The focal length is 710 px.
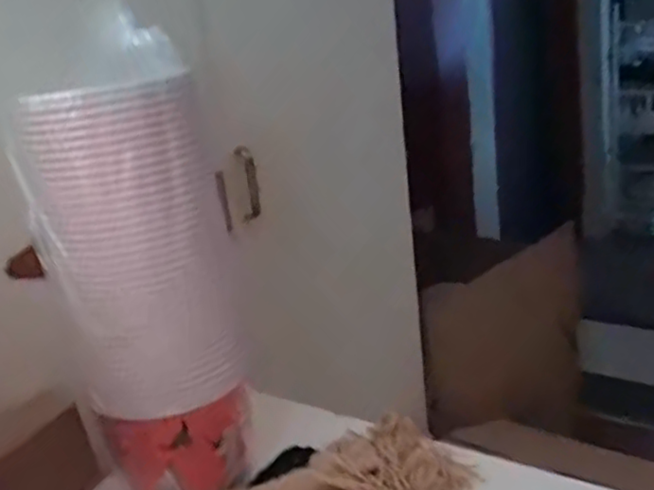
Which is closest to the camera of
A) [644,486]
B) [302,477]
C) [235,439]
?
[302,477]

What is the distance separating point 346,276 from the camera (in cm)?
134.7

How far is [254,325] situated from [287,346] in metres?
0.082

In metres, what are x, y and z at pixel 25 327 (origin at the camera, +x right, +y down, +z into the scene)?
(-0.342, 0.094, 0.797)

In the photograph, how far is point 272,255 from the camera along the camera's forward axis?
1.353 metres

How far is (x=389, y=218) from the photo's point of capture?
1.246 metres

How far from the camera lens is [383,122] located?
3.935 feet

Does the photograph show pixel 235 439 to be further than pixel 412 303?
No

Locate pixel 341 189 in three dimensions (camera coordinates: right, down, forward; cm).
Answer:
(2.5, -9.7, 124.6)

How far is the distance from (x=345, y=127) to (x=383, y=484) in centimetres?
67.3

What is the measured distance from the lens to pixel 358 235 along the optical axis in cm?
128.7

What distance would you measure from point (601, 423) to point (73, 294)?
2520 millimetres

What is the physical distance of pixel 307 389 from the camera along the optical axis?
58.34 inches

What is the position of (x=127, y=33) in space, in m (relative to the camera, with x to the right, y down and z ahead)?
(-0.186, -0.197, 0.663)

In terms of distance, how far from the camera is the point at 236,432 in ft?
2.306

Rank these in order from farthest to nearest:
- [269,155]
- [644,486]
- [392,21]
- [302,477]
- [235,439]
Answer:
[644,486]
[269,155]
[392,21]
[235,439]
[302,477]

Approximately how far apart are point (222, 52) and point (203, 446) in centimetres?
57.1

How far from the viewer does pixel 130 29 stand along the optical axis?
66.1 cm

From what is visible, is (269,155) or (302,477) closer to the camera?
(302,477)

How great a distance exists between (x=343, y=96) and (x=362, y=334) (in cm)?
49.8

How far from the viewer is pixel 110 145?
1.874 ft

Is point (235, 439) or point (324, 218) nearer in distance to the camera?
point (235, 439)

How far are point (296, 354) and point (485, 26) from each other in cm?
126.2
